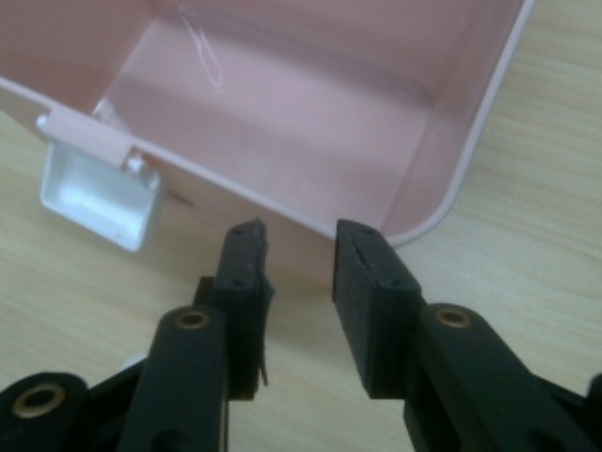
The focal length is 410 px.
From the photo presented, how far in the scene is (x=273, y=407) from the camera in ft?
0.73

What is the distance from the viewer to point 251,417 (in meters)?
0.22

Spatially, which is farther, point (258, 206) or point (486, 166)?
point (486, 166)

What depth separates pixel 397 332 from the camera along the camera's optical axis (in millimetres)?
75

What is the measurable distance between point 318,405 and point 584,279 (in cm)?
16.2

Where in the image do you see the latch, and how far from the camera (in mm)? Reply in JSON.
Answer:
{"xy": [100, 193], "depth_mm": 139}

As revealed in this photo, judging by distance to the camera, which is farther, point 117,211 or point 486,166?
point 486,166

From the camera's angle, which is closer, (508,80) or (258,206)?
(258,206)

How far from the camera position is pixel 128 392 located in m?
0.06

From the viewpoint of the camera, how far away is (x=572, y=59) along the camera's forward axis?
0.902 ft

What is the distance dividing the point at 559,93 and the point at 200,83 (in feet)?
0.75

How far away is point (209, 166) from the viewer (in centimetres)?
25.4

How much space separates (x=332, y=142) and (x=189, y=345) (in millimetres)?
213

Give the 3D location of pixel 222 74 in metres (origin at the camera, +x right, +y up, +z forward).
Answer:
(-0.053, 0.102, 0.271)

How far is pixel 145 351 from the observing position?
23.0 cm

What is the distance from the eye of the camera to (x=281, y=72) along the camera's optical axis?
27.0cm

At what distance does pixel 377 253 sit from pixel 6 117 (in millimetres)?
297

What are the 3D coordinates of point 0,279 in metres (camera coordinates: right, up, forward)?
(-0.188, -0.034, 0.239)
